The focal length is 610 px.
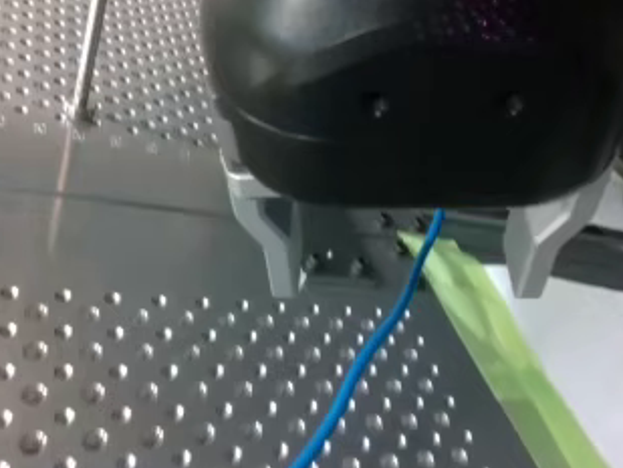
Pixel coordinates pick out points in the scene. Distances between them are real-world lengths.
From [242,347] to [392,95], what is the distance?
0.734 ft

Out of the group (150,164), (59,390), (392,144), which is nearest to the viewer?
(392,144)

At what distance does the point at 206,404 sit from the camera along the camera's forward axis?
0.836 ft

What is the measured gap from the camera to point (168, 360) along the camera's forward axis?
26.5cm

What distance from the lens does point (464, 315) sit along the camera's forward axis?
0.369 m

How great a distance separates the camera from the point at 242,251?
0.338 m

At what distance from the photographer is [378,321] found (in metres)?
0.335

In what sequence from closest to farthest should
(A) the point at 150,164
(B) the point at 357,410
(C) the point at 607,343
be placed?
(B) the point at 357,410, (A) the point at 150,164, (C) the point at 607,343

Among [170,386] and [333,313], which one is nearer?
[170,386]

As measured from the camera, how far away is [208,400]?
25.7cm

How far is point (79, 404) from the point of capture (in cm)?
23.5

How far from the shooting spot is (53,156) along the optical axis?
0.339 meters

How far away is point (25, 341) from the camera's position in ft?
0.811

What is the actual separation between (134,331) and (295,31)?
21.9 cm

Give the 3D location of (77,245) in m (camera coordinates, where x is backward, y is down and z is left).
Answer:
(-0.297, 0.005, 0.109)

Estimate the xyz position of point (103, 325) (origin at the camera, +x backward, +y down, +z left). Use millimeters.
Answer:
(-267, 39, 88)

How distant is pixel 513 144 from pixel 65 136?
0.322 metres

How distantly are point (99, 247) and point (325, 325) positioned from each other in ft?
0.382

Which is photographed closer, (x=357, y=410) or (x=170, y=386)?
(x=170, y=386)

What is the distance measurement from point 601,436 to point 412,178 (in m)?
0.313

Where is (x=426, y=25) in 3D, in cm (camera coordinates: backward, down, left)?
(-7.0, -2.4, -1.3)

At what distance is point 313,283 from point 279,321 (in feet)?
0.134

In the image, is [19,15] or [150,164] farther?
[19,15]
